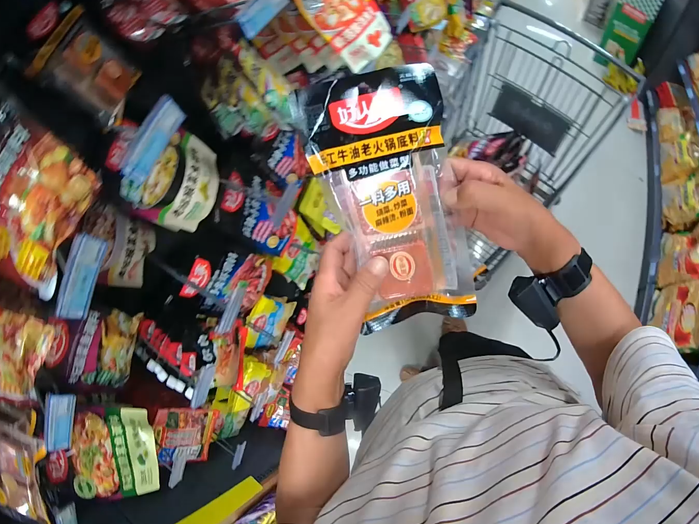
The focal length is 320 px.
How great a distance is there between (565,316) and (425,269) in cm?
17.7

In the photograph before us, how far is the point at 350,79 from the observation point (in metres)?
0.266

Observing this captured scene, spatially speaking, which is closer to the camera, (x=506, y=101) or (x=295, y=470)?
(x=295, y=470)

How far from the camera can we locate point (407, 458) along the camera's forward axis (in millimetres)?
239

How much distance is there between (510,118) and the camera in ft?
3.047

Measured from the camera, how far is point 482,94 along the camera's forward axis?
95.2cm

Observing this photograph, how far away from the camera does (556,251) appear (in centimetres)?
27.2

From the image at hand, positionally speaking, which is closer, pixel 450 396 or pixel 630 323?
pixel 630 323

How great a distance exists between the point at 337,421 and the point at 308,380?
0.216 feet

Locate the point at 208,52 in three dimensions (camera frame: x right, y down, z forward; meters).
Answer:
(-0.228, -0.323, 0.381)

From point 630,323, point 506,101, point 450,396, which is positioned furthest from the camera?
point 506,101

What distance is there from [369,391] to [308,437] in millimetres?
87

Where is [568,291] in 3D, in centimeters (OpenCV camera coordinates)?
(22.8, 3.0, 27.6)

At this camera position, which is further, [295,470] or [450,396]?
[450,396]

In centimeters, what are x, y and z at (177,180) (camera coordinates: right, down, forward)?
(-29.8, -14.0, 47.9)

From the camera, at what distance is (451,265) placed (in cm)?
32.3

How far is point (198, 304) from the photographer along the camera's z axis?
2.153ft

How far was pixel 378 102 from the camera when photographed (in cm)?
27.0

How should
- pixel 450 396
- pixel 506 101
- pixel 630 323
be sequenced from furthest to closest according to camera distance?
1. pixel 506 101
2. pixel 450 396
3. pixel 630 323

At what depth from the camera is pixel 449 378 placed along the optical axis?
1.261 ft

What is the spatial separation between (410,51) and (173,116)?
1.049 meters

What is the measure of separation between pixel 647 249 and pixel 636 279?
31.6 cm

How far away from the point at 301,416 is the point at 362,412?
7.6 cm
